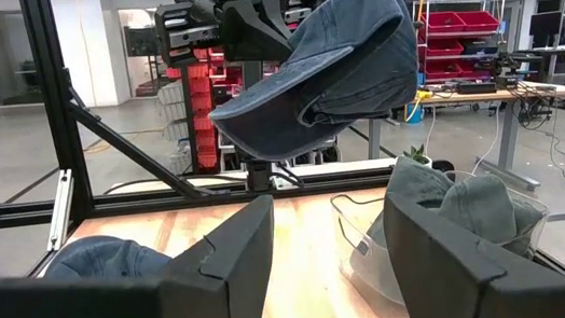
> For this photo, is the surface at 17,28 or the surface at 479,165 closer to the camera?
the surface at 479,165
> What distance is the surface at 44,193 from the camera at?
2.97 m
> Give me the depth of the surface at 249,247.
0.07 m
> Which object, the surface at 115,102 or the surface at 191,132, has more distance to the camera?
the surface at 115,102
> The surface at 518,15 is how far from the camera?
4.96 m
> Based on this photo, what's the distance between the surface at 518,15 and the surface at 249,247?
6.38 m
